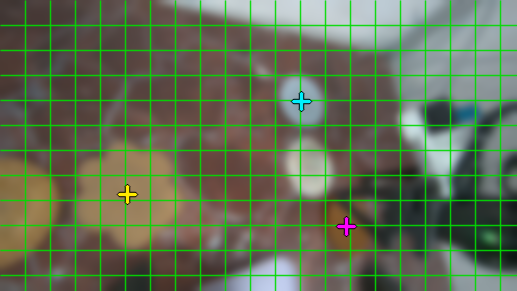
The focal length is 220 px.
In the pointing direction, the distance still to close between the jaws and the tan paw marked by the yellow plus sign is sixteen centimetres.
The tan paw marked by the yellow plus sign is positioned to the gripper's left.
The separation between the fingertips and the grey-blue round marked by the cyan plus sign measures thirty-eight centimetres.
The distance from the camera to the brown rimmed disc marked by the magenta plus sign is forty-one centimetres.
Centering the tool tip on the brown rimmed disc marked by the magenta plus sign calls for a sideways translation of eighteen centimetres to the right.
